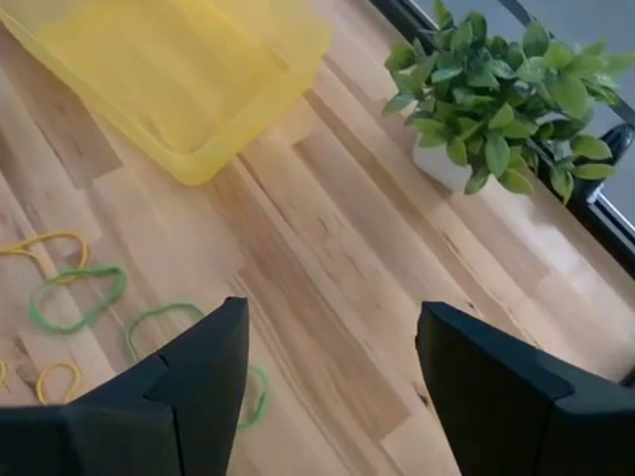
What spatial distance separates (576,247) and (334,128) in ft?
0.816

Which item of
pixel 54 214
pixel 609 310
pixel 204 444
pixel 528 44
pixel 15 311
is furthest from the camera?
pixel 609 310

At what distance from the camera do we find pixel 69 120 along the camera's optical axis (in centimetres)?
37.0

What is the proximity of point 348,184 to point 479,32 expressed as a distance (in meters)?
0.155

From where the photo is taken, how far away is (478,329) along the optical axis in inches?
3.37

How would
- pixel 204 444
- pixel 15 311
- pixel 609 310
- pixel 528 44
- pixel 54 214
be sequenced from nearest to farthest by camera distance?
pixel 204 444, pixel 528 44, pixel 15 311, pixel 54 214, pixel 609 310

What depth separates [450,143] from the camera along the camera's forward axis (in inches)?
11.80

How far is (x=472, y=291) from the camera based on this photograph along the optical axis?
0.373 metres

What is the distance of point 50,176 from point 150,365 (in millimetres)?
352

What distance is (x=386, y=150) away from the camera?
1.344ft

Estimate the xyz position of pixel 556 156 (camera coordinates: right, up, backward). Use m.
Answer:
(0.173, 0.059, -0.318)

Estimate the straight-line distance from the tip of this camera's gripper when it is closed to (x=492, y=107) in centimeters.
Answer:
24.0

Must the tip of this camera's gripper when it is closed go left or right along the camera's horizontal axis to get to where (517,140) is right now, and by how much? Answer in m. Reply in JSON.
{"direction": "right", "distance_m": 0.126}

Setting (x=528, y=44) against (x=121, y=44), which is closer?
(x=528, y=44)

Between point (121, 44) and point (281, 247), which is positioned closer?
point (281, 247)

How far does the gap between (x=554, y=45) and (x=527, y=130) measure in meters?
0.050

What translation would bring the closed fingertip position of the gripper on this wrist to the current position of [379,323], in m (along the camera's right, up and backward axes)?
(0.044, -0.050, -0.242)

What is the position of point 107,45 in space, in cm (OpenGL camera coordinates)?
(-20.2, 18.5, -40.2)

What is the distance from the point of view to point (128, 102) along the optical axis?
38.5 cm

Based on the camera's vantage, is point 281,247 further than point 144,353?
Yes

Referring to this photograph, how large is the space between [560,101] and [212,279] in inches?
10.57

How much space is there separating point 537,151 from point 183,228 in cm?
28.0

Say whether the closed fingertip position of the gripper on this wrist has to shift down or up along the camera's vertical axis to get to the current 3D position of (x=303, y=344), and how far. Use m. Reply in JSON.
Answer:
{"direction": "down", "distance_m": 0.064}

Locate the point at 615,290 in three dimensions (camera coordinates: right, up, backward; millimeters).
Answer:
(266, -47, -394)

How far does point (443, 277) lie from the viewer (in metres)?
0.374

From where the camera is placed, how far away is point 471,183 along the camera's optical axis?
0.998 feet

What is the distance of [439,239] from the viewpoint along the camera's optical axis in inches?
15.17
